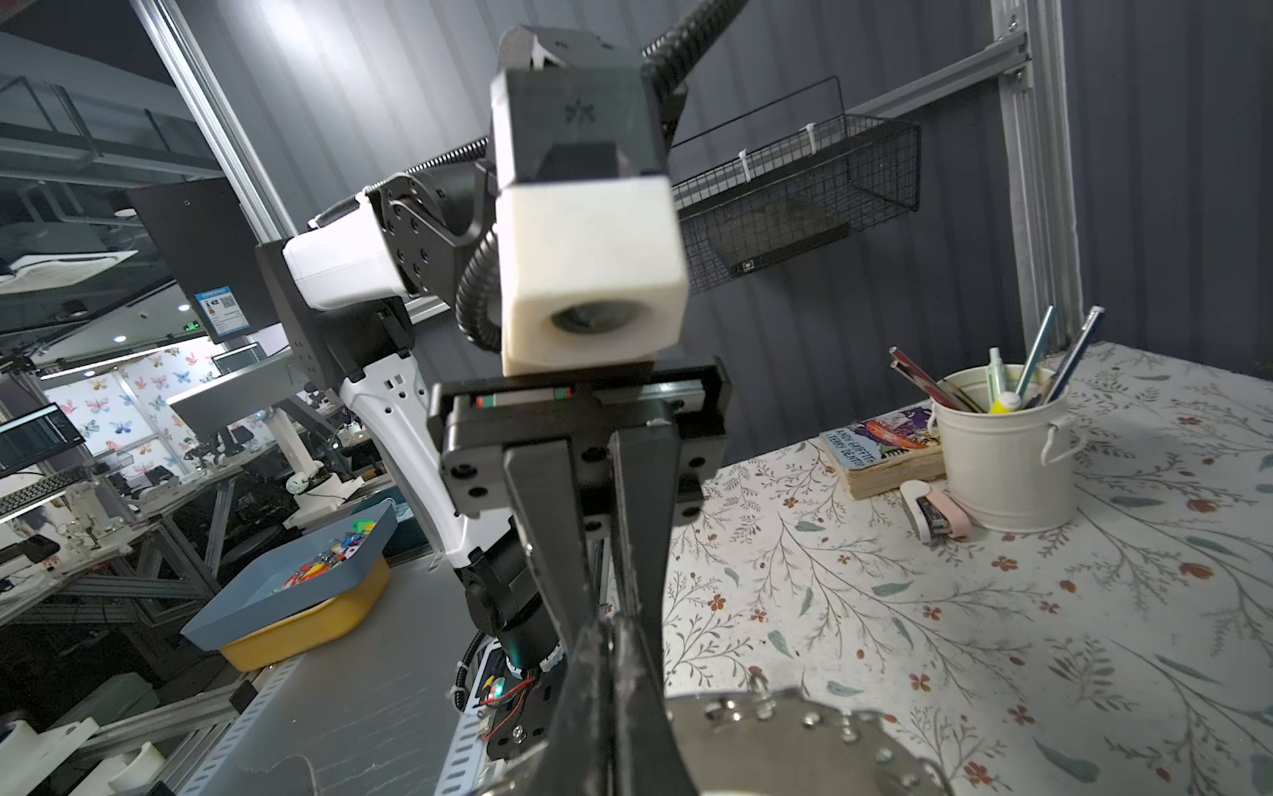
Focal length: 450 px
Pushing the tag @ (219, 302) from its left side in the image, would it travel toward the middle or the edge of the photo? the middle
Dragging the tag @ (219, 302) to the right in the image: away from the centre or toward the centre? toward the centre
